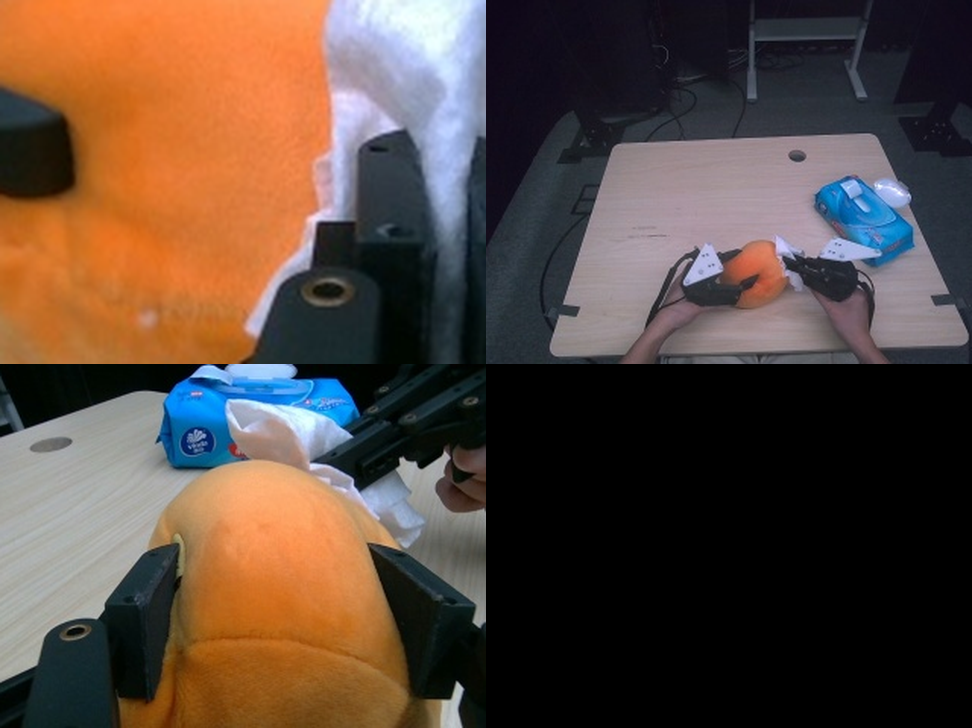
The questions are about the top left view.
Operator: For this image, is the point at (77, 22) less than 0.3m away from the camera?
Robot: Yes
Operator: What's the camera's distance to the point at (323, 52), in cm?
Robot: 11.1cm
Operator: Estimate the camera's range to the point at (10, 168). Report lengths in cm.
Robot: 10.8cm
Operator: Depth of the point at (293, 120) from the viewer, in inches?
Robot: 4.4in
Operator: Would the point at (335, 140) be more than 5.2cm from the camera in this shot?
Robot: Yes
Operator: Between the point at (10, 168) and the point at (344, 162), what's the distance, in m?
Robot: 0.051m
